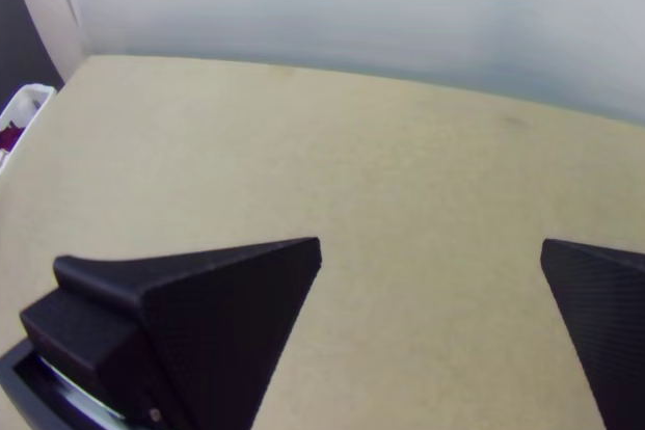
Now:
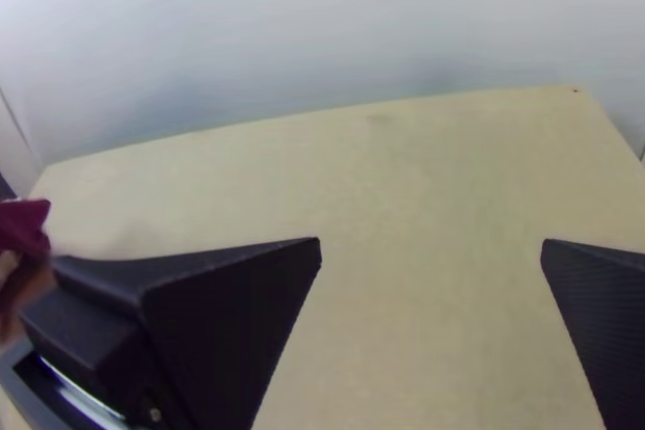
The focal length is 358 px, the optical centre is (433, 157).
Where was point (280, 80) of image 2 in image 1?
[392, 35]
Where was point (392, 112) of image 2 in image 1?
[529, 124]
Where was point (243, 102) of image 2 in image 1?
[340, 46]
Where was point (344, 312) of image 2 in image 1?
[447, 378]
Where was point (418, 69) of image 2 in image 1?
[553, 69]
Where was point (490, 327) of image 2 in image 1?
[591, 421]
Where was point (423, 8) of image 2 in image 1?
[583, 8]
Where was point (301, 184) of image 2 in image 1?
[413, 193]
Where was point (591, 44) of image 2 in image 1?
out of view
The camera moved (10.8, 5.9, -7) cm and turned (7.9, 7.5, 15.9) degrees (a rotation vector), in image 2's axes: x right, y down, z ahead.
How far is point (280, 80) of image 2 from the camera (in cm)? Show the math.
Match in image 1: (392, 35)
Lens distortion: too large to triangulate
Depth by eye ≈ 59.8 cm
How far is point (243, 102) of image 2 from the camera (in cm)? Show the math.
Match in image 1: (340, 46)
Lens distortion: too large to triangulate
Depth by eye ≈ 61.6 cm
